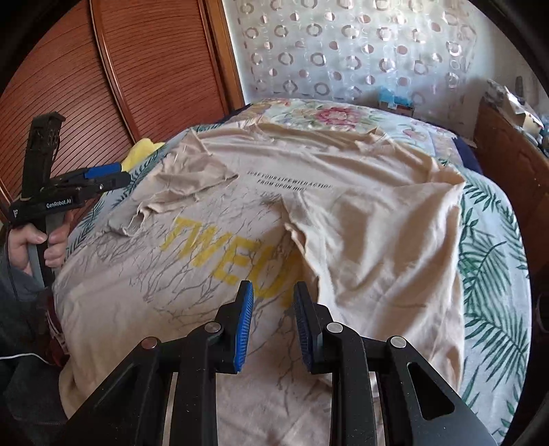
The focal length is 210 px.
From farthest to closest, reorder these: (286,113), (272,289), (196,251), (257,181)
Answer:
1. (286,113)
2. (257,181)
3. (196,251)
4. (272,289)

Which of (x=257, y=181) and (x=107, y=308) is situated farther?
(x=257, y=181)

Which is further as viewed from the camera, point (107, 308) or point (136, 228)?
point (136, 228)

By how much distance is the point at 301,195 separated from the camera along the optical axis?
0.703 feet

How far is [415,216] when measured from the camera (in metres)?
0.170

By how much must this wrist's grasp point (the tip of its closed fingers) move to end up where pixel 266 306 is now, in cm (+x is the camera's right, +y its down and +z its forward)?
(-0.7, 1.9, 3.0)

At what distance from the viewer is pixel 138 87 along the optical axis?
0.668 metres

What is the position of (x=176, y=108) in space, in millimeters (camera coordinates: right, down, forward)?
(-507, -649, 918)

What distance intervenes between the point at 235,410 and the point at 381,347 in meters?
0.108

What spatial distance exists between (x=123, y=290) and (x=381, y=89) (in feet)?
6.695

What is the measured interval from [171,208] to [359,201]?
0.733ft

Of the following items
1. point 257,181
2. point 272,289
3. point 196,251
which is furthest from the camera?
point 257,181

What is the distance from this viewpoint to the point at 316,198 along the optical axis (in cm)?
21.1

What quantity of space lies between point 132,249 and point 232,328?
21.5 cm

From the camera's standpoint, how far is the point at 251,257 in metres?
0.191

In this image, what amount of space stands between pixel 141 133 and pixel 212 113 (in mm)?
506

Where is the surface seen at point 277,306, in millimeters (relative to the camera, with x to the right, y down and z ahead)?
(3, 55, 158)

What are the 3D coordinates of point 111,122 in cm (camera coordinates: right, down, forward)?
(-68.9, -47.2, 63.6)

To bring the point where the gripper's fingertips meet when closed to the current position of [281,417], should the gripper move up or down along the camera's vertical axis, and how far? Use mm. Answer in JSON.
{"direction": "down", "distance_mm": 80}

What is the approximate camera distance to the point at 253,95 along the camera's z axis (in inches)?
76.99

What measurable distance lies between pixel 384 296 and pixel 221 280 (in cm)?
13.1

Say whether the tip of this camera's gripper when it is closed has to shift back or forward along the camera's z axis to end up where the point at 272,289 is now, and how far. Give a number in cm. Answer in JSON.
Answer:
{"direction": "forward", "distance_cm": 3.9}

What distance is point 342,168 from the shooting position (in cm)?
24.0

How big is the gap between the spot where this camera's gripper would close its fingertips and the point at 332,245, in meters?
0.070

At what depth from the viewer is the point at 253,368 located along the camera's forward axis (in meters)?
0.128

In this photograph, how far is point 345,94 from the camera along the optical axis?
5.105 feet
